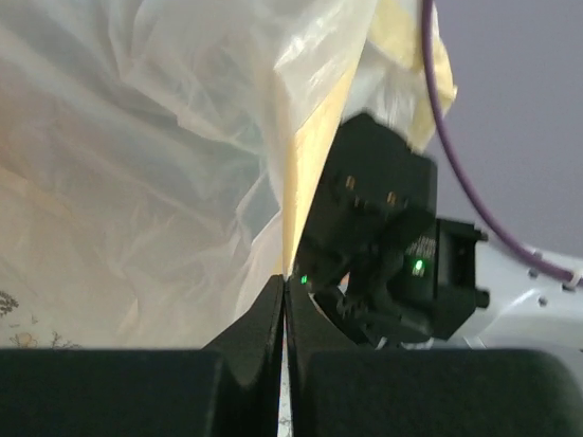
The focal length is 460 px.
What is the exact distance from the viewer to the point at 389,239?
0.817 ft

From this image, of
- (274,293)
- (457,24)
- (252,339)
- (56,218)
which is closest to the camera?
(252,339)

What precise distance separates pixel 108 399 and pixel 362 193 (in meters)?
0.194

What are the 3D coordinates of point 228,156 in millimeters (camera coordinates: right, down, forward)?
(-41, -40, 294)

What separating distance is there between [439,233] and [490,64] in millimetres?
459

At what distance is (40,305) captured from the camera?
40.0cm

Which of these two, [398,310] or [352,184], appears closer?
[352,184]

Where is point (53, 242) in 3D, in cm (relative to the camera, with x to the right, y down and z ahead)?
(-20.2, 2.1, 38.4)

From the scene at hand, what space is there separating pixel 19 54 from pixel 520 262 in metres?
0.379

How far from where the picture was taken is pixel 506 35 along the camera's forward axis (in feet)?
1.999

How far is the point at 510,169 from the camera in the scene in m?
0.695

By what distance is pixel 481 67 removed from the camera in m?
0.644

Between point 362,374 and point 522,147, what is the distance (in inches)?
28.71

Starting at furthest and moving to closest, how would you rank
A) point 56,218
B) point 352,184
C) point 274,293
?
point 56,218 > point 352,184 > point 274,293

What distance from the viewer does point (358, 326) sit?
0.939ft

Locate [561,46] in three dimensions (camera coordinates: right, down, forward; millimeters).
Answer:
(348, -222, 582)

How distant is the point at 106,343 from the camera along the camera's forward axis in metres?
0.405

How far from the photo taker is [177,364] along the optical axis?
0.113 feet

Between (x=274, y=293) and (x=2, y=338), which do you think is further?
(x=2, y=338)

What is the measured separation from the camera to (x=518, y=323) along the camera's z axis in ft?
0.937

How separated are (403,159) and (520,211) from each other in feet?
1.903

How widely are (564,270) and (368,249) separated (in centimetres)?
13.2

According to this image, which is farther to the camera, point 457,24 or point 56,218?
point 457,24
